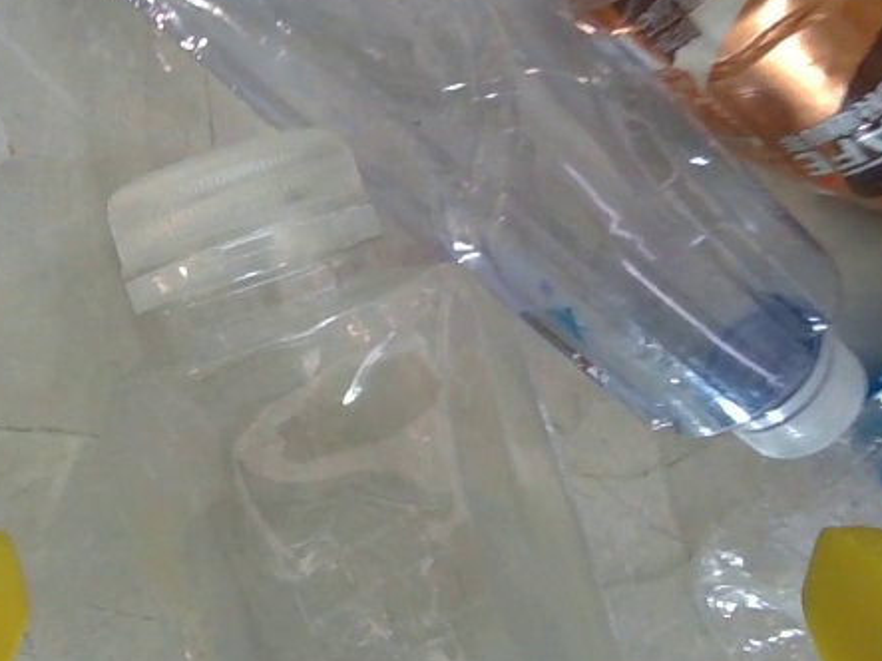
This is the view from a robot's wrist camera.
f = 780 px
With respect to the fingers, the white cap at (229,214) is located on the left.
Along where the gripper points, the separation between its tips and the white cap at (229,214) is four centimetres.
